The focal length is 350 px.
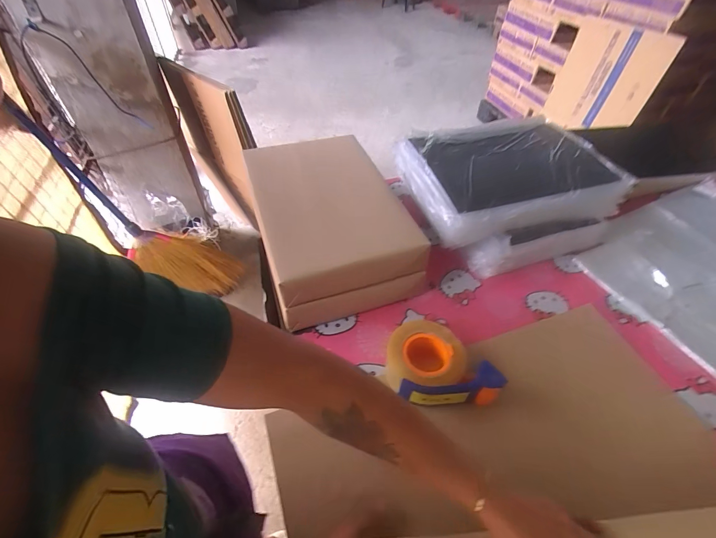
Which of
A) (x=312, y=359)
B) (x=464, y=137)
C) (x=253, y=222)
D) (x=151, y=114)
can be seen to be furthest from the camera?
(x=253, y=222)

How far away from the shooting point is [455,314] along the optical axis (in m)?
0.67

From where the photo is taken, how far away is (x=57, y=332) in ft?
0.65

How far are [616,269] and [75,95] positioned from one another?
168.5 centimetres

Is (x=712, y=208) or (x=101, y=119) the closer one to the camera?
(x=712, y=208)

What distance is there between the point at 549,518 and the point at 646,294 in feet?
1.81

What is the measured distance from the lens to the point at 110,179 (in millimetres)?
1424

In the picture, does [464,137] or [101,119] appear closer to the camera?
[464,137]

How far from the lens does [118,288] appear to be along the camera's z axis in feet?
0.74

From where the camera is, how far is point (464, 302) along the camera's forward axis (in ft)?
2.24

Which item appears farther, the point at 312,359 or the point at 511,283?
the point at 511,283

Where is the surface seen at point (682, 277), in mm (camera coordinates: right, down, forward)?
(667, 18, 718)

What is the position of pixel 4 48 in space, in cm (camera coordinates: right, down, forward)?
(-105.9, -65.9, 104.7)

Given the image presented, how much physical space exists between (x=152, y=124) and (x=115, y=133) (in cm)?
15.6

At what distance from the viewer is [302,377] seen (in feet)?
1.08

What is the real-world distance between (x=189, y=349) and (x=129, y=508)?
3.99 inches

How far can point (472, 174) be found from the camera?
0.76m

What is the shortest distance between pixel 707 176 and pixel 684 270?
40.7 centimetres

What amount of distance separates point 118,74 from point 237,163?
0.47 metres

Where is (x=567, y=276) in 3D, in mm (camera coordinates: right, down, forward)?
(442, 15, 737)

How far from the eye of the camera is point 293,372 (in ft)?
1.07

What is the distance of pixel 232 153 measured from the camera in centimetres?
144.2

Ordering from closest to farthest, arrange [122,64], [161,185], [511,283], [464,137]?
[511,283], [464,137], [122,64], [161,185]
